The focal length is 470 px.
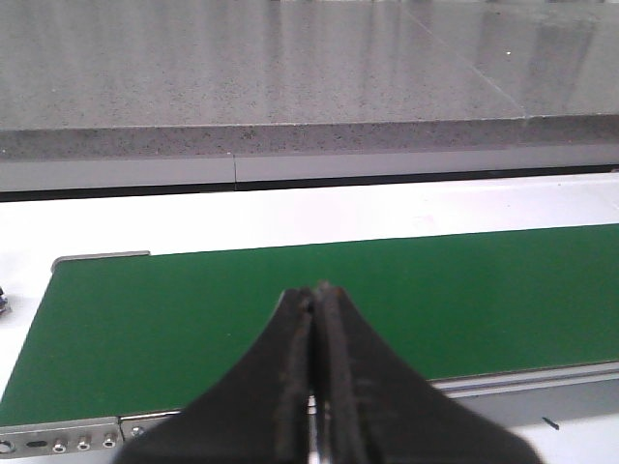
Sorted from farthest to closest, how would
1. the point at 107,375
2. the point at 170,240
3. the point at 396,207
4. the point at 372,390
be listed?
the point at 396,207
the point at 170,240
the point at 107,375
the point at 372,390

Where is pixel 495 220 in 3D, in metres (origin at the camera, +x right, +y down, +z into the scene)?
(0.227, 0.013, 0.583)

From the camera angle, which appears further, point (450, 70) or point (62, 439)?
point (450, 70)

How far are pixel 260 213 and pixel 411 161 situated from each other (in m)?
0.215

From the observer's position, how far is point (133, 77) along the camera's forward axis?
2.188 ft

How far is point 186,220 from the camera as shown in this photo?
565mm

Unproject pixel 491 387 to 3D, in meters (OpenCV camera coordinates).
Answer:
(0.127, 0.123, 0.333)

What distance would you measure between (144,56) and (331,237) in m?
0.432

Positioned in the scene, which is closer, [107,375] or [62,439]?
[62,439]

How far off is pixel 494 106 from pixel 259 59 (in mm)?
358

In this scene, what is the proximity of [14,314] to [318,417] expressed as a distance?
0.452 m

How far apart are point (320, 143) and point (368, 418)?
538 mm

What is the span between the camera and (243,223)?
563 mm

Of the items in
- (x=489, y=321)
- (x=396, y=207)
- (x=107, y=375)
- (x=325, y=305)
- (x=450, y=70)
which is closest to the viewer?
(x=325, y=305)

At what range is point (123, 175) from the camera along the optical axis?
23.45 inches

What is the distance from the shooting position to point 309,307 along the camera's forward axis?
10.4 cm

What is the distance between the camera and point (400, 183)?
0.650m

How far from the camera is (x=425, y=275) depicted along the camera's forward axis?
405mm

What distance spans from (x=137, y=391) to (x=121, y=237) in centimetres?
26.4

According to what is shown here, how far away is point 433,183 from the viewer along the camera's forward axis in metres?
0.648

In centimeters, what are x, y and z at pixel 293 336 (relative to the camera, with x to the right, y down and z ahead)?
(-0.3, 2.4, 8.9)

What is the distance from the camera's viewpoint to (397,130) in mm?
590

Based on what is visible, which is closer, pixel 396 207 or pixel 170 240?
pixel 170 240
